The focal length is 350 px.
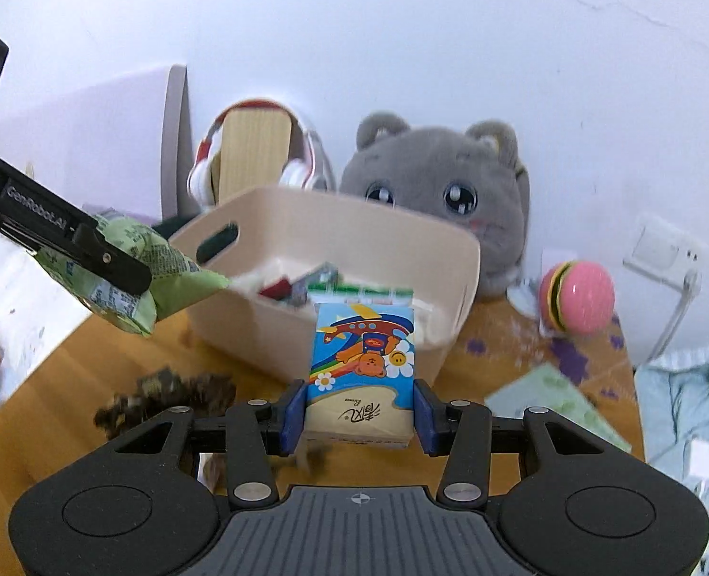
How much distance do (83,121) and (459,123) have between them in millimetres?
829

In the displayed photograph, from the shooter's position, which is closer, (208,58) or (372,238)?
(372,238)

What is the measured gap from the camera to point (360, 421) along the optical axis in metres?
0.120

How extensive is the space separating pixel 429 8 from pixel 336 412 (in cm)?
49.4

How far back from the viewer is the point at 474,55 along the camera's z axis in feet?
1.242

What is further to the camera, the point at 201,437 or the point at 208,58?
the point at 208,58

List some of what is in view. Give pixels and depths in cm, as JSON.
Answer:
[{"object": "table", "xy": [77, 367], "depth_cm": 33.5}, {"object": "small tissue pack", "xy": [362, 352], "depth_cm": 13.5}]

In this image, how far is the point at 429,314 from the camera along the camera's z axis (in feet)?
1.439

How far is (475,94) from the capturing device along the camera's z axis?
408mm

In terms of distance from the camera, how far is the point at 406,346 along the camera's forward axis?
137 millimetres

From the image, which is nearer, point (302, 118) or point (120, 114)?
point (302, 118)

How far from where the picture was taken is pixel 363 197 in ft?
1.570

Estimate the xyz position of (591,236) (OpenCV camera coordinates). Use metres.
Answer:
(0.354, -0.082, 0.445)

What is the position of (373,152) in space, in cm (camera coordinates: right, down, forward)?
(2.4, -18.4, 45.8)

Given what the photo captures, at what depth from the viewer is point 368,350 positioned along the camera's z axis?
136mm

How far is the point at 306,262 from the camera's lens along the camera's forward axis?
0.497 m

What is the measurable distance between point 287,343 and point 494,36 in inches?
17.70

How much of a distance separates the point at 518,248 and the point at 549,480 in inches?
17.68
